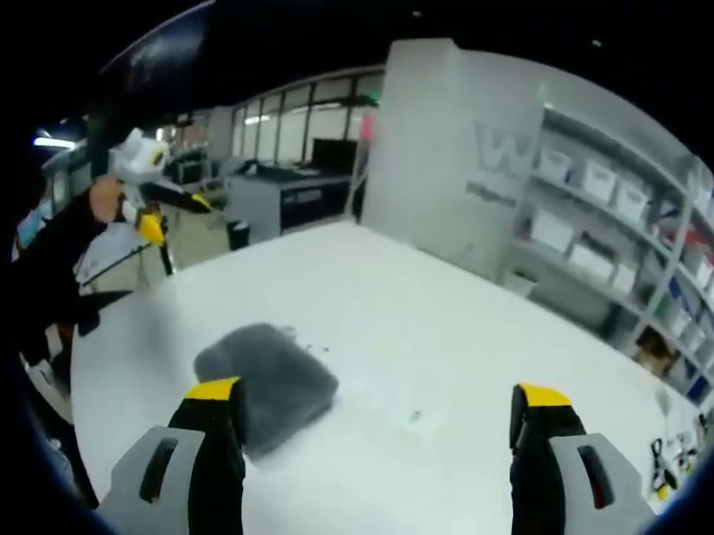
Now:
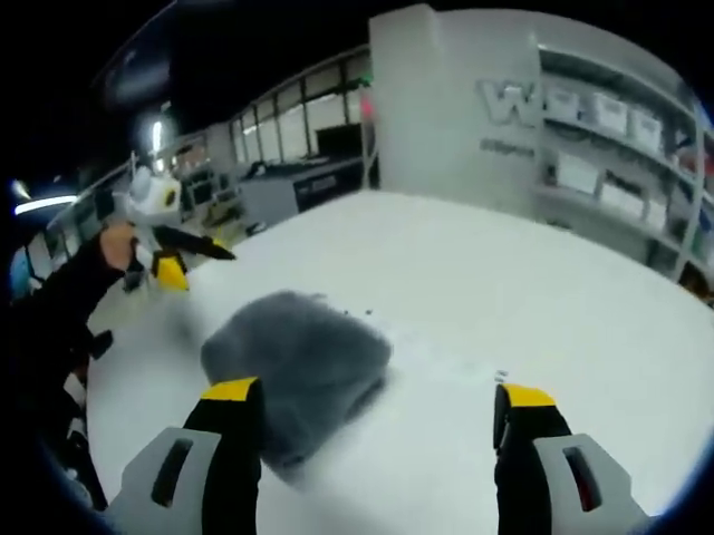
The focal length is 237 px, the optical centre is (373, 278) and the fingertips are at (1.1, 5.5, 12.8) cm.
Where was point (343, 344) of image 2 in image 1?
[302, 373]
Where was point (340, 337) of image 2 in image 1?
[301, 366]
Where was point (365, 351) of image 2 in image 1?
[317, 382]
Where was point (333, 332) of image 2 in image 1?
[295, 362]
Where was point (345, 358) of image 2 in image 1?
[302, 384]
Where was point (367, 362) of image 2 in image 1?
[318, 391]
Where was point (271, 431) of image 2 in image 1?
[248, 428]
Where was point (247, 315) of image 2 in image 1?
[231, 340]
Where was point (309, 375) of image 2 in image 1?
[277, 393]
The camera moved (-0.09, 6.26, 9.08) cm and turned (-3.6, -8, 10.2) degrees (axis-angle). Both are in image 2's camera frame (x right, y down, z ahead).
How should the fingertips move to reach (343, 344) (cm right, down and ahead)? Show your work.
In image 1: (302, 373)
Lens distortion: too large to triangulate
Depth by eye ≈ 22.3 cm
Right of the camera ≈ -2.9 cm
Down from the camera ≈ 6.5 cm
From the fingertips = (right, down, depth) - fingertips = (-2.9, 6.5, 22.3) - (1.1, 5.5, 12.8) = (-4.0, 1.0, 9.5) cm
Between the fingers? no
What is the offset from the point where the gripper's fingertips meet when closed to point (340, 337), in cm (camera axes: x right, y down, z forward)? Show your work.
In image 1: (301, 366)
Lens distortion: too large to triangulate
Depth by eye ≈ 23.2 cm
Right of the camera = (x - centre x) · depth / focal length = (340 - 373) · 23.2 / 237 = -3.2 cm
Down from the camera = (y - centre y) · depth / focal length = (337 - 278) · 23.2 / 237 = 5.8 cm
From the fingertips = (right, down, depth) - fingertips = (-3.2, 5.8, 23.2) - (1.1, 5.5, 12.8) = (-4.3, 0.3, 10.4) cm
Between the fingers? no
